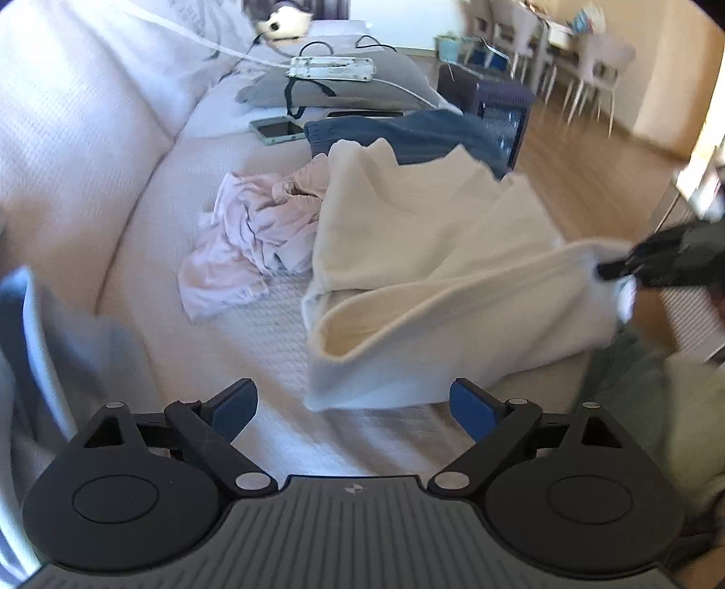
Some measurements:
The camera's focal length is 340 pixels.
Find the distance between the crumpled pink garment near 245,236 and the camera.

About 35.1 centimeters.

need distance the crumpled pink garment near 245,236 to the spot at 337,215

Just about 11.2 centimeters.

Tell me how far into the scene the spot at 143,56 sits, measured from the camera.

It's about 43.3 centimeters away.

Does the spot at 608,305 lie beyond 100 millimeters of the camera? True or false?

True.

